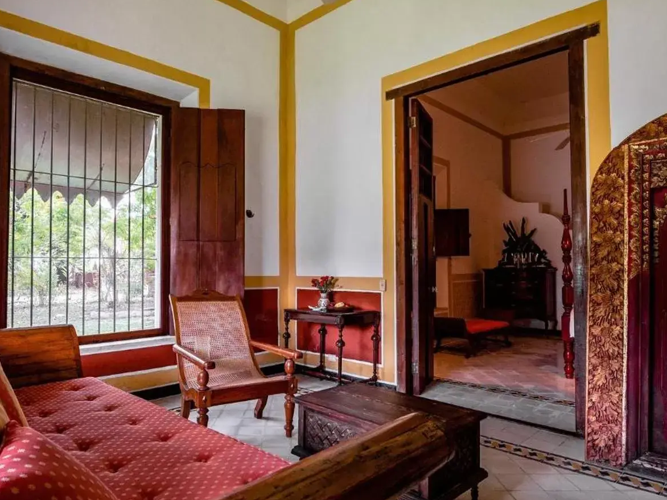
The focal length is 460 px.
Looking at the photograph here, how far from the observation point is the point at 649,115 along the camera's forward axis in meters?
2.96

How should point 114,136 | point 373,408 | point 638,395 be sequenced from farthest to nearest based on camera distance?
point 114,136
point 638,395
point 373,408

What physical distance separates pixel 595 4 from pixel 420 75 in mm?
1329

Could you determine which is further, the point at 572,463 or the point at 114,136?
the point at 114,136

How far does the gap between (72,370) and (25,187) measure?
5.54 feet

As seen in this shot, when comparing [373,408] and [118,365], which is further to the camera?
[118,365]

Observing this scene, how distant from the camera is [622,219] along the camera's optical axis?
2.85 meters

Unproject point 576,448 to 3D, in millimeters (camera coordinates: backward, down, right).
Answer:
(-3009, 1259, 1520)

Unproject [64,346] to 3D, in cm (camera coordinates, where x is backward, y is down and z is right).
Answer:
(-275, 60, -167)

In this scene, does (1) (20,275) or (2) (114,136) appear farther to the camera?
(2) (114,136)

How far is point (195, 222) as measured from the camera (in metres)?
4.17

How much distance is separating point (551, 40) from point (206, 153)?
9.55 feet

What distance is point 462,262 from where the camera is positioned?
24.9ft

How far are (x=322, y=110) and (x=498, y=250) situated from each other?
4784 millimetres

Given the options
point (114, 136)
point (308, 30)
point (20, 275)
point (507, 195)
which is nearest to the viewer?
point (20, 275)

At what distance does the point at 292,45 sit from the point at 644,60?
3.43 metres

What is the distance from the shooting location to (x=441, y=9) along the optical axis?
4.02 meters

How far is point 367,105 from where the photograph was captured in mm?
4509

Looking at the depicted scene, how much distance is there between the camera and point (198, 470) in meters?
1.64

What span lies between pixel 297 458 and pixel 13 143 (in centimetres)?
319

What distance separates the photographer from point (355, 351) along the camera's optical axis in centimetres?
453

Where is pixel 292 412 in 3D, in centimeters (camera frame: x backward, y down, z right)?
(-305, 108, -28)

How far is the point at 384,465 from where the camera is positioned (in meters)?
0.78
